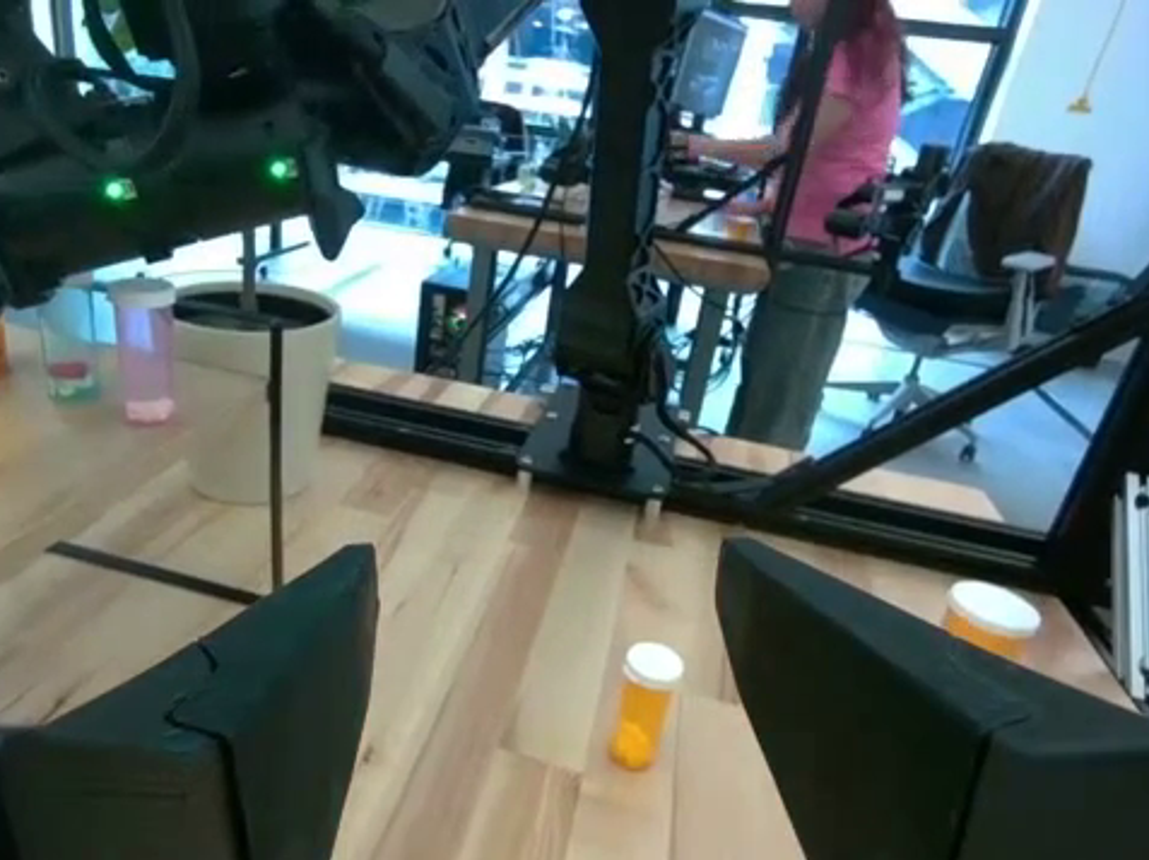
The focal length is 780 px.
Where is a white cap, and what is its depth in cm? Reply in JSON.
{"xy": [983, 603], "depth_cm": 44.3}
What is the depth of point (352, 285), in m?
3.957
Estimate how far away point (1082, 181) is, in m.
2.958
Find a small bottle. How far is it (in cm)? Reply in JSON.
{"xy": [143, 297], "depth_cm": 33.0}
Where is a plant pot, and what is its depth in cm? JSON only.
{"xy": [217, 340], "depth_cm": 50.2}
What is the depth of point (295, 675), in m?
0.072
